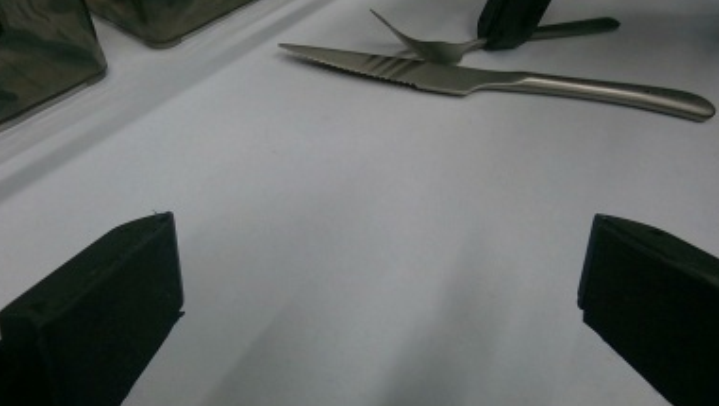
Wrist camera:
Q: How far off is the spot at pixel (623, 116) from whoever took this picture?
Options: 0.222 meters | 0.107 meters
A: 0.222 meters
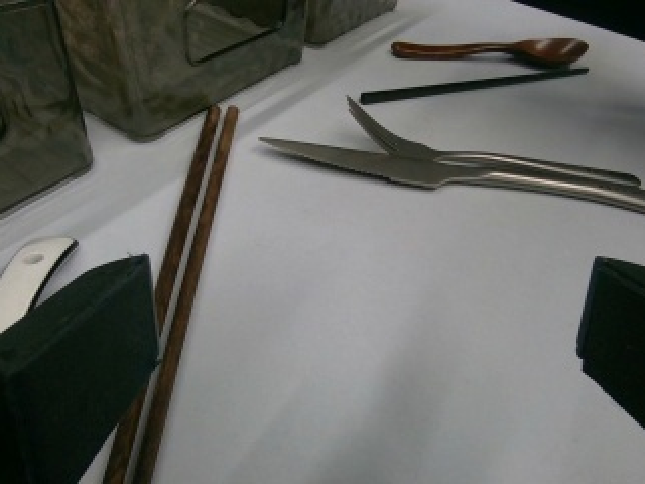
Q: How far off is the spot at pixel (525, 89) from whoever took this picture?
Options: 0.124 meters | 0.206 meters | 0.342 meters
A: 0.342 meters
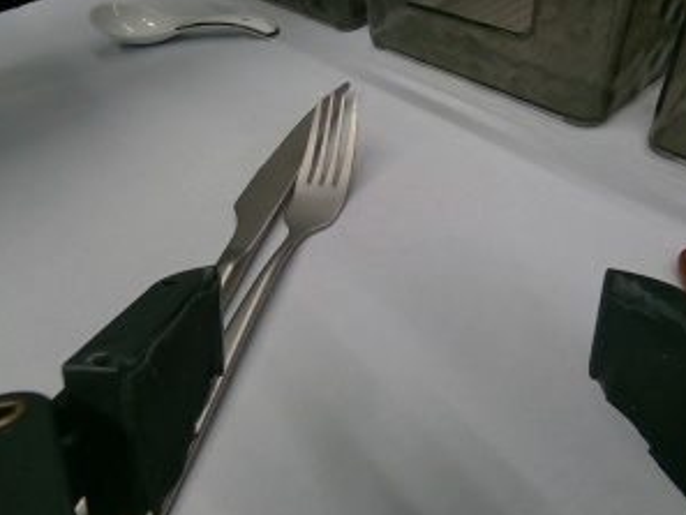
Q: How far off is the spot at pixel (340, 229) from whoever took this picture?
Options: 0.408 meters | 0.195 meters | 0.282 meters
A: 0.195 meters
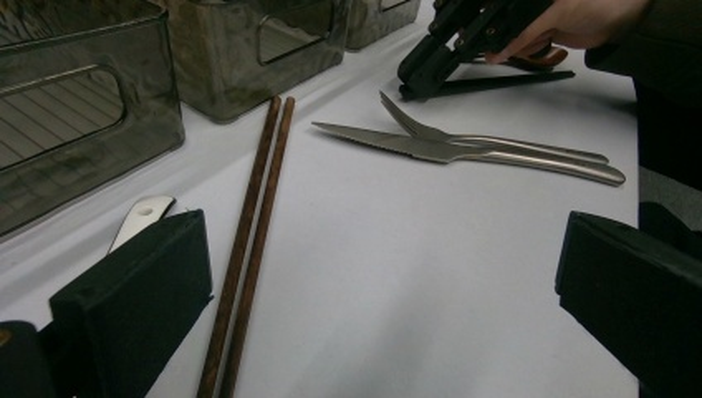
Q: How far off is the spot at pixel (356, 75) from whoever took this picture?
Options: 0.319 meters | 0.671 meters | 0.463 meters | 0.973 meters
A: 0.319 meters
